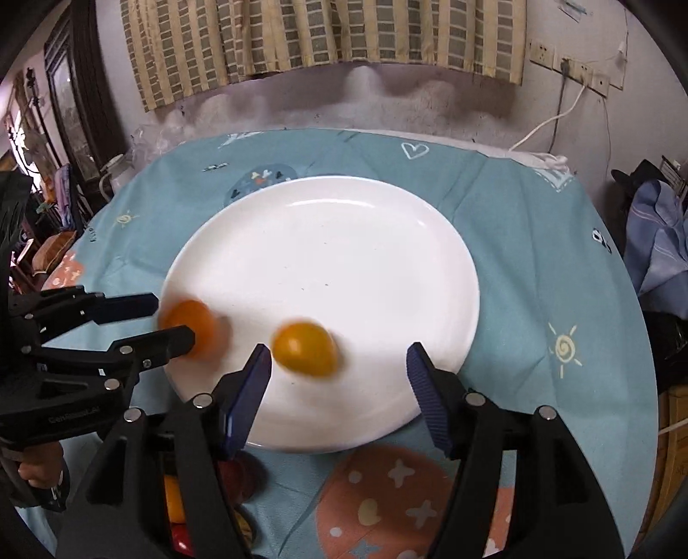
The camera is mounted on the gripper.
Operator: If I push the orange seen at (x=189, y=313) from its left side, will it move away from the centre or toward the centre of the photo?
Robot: Toward the centre
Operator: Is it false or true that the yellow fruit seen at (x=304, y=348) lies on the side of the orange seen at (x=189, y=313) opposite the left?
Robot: True
